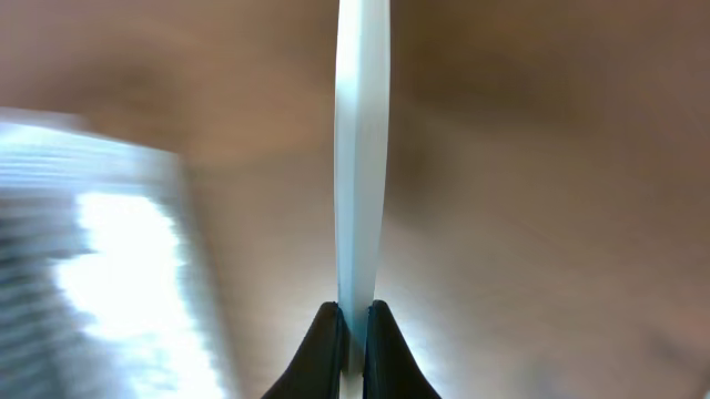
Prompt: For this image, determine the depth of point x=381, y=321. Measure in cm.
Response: 8.0 centimeters

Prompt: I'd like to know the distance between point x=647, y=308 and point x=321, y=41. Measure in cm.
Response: 25.4 centimeters

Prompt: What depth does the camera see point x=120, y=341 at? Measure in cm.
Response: 26.5 centimeters

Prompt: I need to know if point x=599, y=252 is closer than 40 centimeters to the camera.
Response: yes

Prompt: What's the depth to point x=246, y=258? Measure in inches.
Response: 9.7 inches

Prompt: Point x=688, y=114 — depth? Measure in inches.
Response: 7.8 inches

